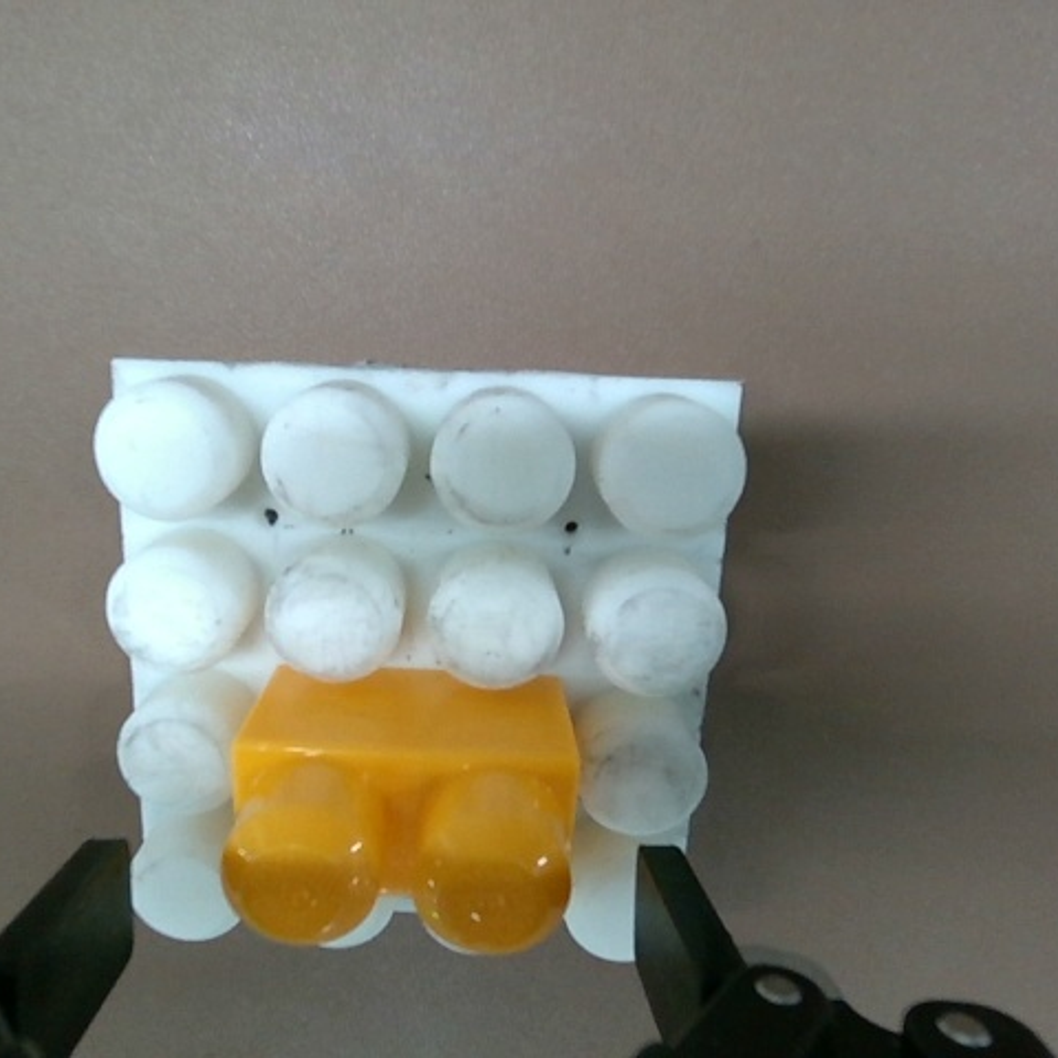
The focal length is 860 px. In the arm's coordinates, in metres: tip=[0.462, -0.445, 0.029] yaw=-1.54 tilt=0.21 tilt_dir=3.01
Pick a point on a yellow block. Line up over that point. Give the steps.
Yellow block: at (404, 805)
Going straight down, the gripper lands at: (387, 861)
Gap right in the image ≈ 0.004 m
Gap up in the image ≈ 0.016 m
Image right, in the arm's axes = (cos(yaw), sin(yaw)) = (cos(-1.54), sin(-1.54)) = (0.031, -1.000)
Image up, in the arm's axes = (-sin(yaw), cos(yaw)) = (1.000, 0.031)
Move = gap right * image right + gap up * image up = 0.004 * (0.031, -1.000) + 0.016 * (1.000, 0.031) = (0.016, -0.004) m
New position = tip + move = (0.462, -0.445) + (0.016, -0.004) = (0.478, -0.449) m
Length of the move = sqrt(0.016^2 + (-0.004)^2) = 0.016 m
Already lined up (within 0.02 m)? 0.016 < 0.02, so yes
